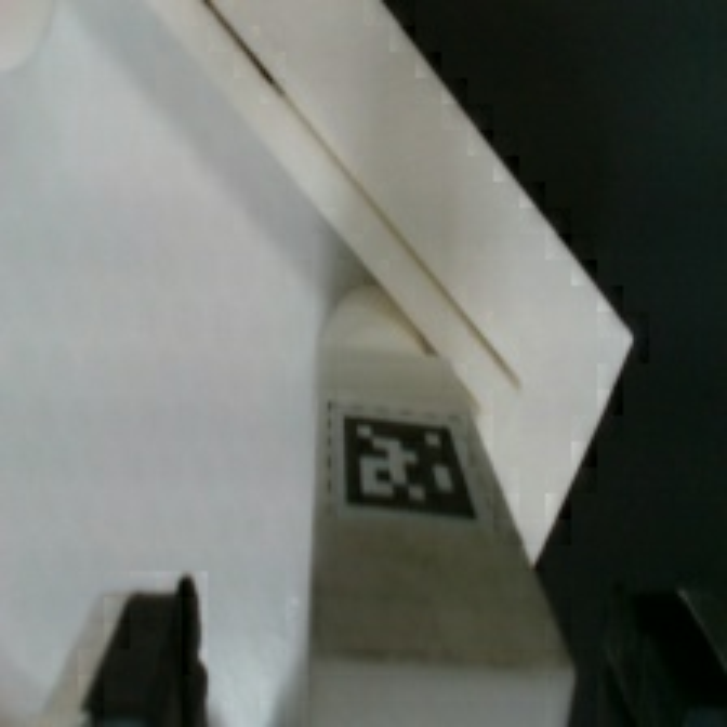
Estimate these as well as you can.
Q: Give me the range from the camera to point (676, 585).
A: Approximately 16.7 centimetres.
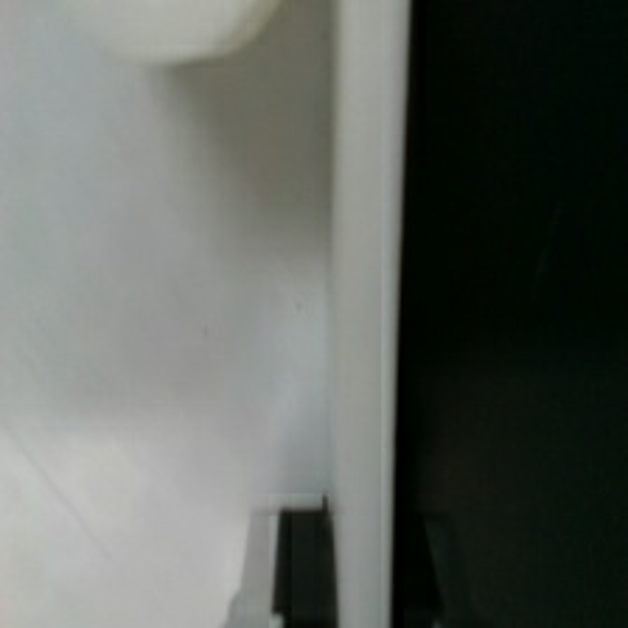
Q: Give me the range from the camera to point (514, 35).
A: Approximately 6.5 centimetres.
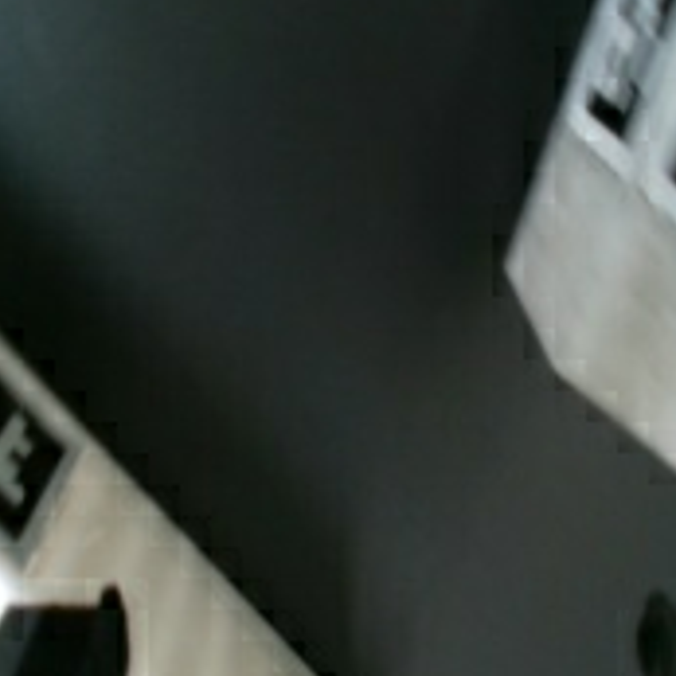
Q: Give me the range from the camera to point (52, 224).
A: Approximately 12.1 centimetres.
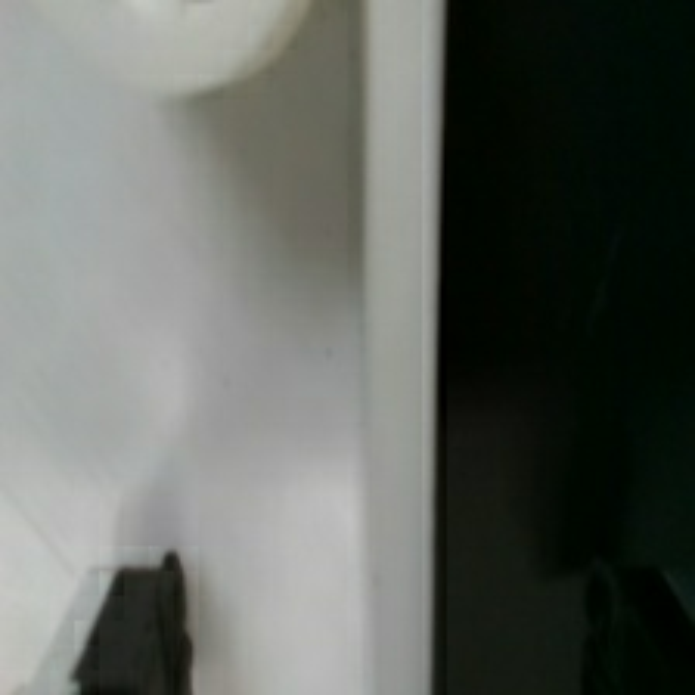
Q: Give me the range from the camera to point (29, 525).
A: Approximately 8.6 centimetres.
